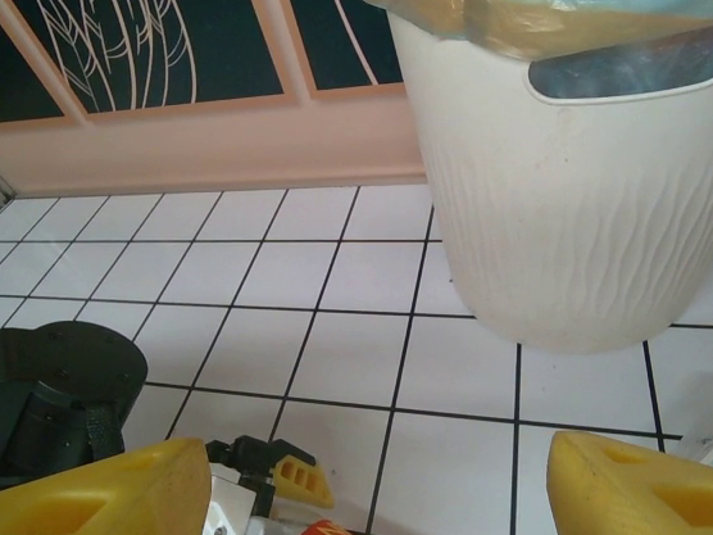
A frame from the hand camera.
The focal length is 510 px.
### What distance separates the spot at pixel 679,208 from the bin seen at 571,218, in centimetres?
6.0 cm

### how far away is the spot at pixel 37,476 from the spot at pixel 260,388
Measure in centimetres.
24.1 cm

### Is the bin seen at 571,218 at less than 14 cm from the camera? Write 1 for yes and 0 for no.
0

### Is the spot at pixel 134,0 in front of the spot at pixel 260,388, as seen from the camera? Write 1 for yes and 0 for no.
0

### Checking: how far is the spot at pixel 513,295 from my camera right now, in centimetres?
38.1 cm

### Looking at this photo, what's the depth of the spot at pixel 223,495, in centimetres?
23.8 cm

